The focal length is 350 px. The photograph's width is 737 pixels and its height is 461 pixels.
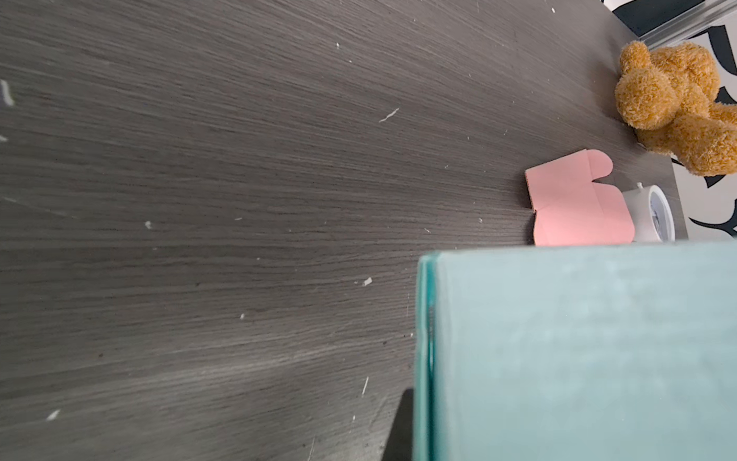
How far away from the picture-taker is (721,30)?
0.569 m

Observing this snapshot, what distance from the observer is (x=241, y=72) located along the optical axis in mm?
214

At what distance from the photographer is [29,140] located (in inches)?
6.64

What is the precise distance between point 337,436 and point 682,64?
0.700 metres

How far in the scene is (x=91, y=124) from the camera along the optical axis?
0.179 metres

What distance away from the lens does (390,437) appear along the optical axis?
222mm

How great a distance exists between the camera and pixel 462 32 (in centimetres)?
32.1

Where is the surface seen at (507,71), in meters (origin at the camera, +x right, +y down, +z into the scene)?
(0.151, -0.161, 0.350)

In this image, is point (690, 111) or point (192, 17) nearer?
point (192, 17)

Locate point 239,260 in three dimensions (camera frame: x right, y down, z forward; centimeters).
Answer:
(-6.4, 1.4, 19.8)

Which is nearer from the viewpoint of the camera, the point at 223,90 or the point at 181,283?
the point at 181,283

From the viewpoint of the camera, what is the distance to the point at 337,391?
211 millimetres

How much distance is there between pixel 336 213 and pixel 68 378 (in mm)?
131

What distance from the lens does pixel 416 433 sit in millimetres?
66

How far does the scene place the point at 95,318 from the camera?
0.557 ft

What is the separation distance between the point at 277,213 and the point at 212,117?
0.057 m

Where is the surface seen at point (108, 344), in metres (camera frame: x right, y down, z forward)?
(-0.104, 0.043, 0.170)

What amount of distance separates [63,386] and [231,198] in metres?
0.093

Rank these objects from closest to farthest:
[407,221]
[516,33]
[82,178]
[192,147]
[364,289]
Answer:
[82,178] → [192,147] → [364,289] → [407,221] → [516,33]

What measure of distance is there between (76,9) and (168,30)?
0.034 meters

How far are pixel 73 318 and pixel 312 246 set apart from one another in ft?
0.332

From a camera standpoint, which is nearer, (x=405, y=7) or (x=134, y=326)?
(x=134, y=326)

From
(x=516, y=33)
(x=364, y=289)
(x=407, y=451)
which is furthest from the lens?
(x=516, y=33)
